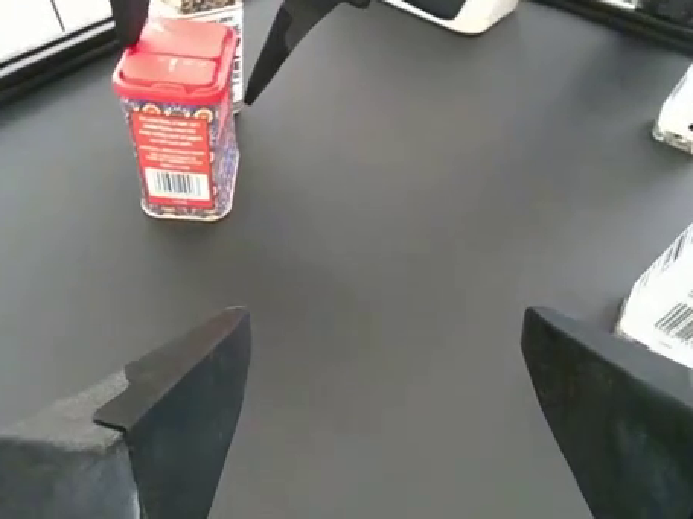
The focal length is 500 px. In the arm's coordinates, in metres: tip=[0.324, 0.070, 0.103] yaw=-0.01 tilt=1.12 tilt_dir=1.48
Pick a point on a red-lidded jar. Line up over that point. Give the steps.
Red-lidded jar: at (177, 116)
Where the gripper would land: (319, 495)
Gap right in the image ≈ -0.077 m
Gap up in the image ≈ 0.130 m
Image right, in the arm's axes = (cos(yaw), sin(yaw)) = (cos(-0.01), sin(-0.01)) = (1.000, -0.010)
Image up, in the arm's axes = (-sin(yaw), cos(yaw)) = (0.010, 1.000)
Move = gap right × image right + gap up × image up = -0.077 × (1.000, -0.010) + 0.130 × (0.010, 1.000) = (-0.076, 0.131) m
New position = tip + move = (0.324, 0.070) + (-0.076, 0.131) = (0.248, 0.201) m
Length of the move = √((-0.076)² + 0.131²) = 0.151 m
Already lined up (within 0.02 m)? 0.151 ≥ 0.02, so no
